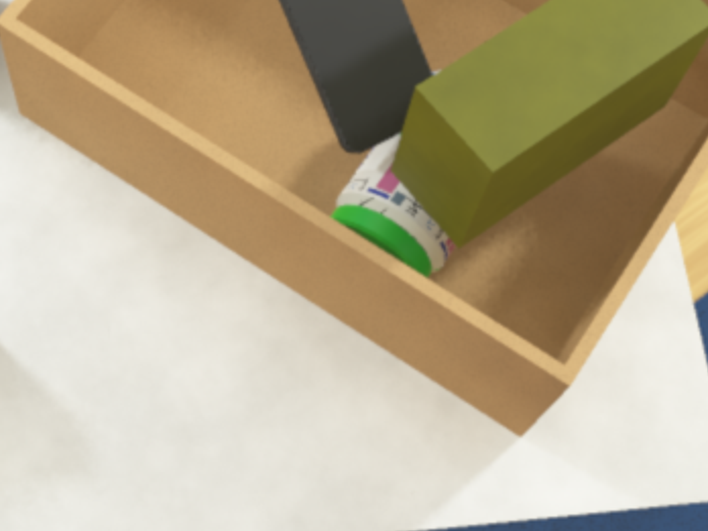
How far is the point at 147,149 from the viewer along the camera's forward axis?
83.2 cm

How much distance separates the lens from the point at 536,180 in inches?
31.93

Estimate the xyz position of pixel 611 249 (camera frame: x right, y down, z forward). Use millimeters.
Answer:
(161, -10, 920)

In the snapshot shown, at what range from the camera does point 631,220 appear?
92.9cm

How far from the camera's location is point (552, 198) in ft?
3.045

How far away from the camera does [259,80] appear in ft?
3.070

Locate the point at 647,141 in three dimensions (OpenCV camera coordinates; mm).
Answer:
(189, -80, 949)

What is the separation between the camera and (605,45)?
30.64 inches

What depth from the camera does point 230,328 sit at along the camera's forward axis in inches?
34.59

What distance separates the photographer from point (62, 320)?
86.9cm

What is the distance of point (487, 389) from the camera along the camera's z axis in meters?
0.839

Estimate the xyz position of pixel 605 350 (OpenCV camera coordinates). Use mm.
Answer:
(154, 53, 900)

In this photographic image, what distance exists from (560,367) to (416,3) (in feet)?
1.027
